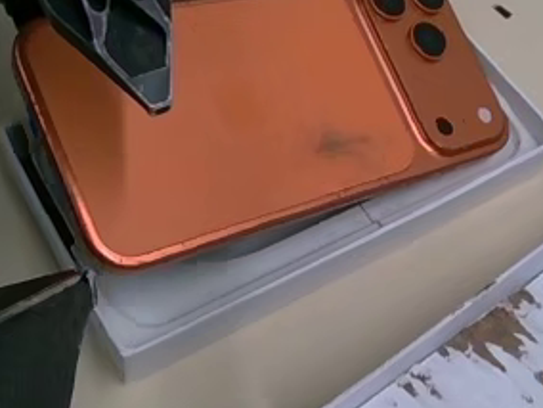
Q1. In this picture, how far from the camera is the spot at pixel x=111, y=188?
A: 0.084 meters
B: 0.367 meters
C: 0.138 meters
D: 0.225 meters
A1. D: 0.225 meters

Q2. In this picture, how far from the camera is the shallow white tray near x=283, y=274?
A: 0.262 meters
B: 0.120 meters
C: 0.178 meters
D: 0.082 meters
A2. A: 0.262 meters

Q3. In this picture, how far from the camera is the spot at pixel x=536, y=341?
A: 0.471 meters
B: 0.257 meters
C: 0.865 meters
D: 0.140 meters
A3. B: 0.257 meters

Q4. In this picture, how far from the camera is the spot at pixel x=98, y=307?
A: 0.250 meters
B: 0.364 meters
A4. A: 0.250 meters

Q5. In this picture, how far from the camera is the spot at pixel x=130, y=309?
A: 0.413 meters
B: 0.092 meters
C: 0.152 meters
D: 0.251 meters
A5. D: 0.251 meters

